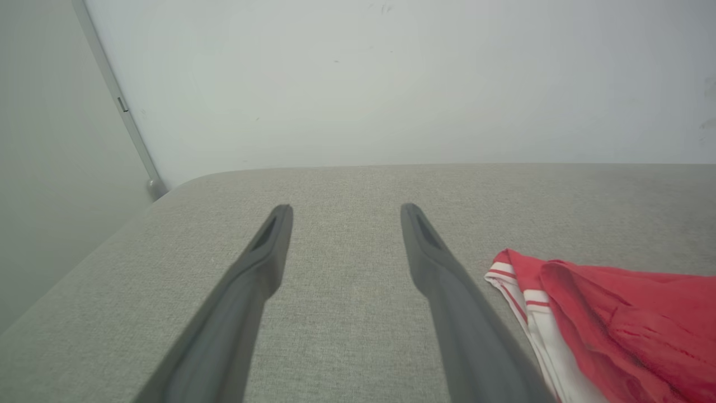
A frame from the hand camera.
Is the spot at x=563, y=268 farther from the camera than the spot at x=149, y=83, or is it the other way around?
spot at x=149, y=83
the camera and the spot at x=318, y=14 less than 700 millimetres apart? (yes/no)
yes
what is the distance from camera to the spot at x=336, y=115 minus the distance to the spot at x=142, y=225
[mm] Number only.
282
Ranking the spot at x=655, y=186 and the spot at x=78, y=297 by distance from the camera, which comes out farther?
spot at x=655, y=186
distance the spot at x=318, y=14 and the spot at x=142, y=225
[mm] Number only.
504
